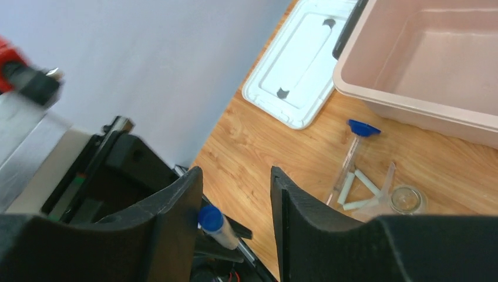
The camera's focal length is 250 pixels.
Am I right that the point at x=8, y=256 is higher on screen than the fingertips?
No.
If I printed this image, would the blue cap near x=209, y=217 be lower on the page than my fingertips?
Yes.
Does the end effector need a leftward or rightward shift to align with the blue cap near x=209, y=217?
Left.
